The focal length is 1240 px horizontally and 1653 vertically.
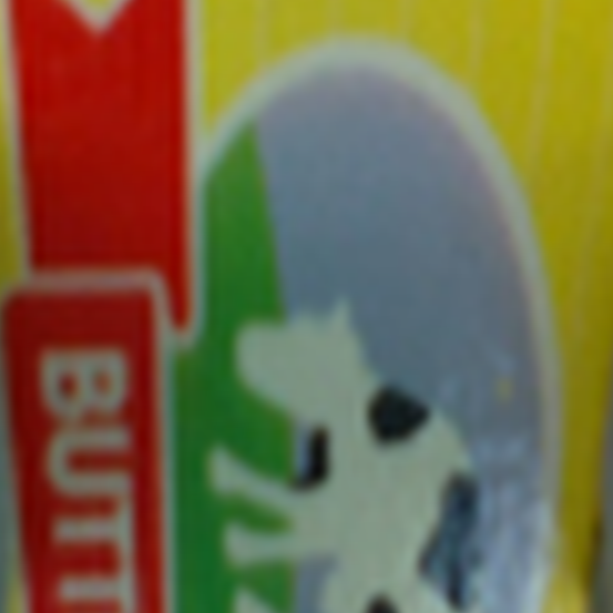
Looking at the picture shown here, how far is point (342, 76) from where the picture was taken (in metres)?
0.078

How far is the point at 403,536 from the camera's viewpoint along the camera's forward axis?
0.090 m

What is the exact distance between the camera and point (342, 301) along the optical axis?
8.3 centimetres

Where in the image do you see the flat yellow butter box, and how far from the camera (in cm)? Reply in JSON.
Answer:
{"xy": [311, 454], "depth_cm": 8.7}

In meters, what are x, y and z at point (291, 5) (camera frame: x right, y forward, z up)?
(-0.001, 0.076, 0.013)

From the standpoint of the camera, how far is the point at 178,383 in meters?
0.084

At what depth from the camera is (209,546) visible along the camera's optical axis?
3.50 inches

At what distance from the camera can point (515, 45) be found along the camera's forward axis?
7.9cm

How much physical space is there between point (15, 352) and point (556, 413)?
0.122 feet

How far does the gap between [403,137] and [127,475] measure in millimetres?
26

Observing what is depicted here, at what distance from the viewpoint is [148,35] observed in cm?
7.6

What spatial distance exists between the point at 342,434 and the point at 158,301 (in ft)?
0.048

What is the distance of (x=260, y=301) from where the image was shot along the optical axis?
8.3 cm

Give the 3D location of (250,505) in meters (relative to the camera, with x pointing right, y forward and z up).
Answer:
(-0.004, 0.088, -0.011)
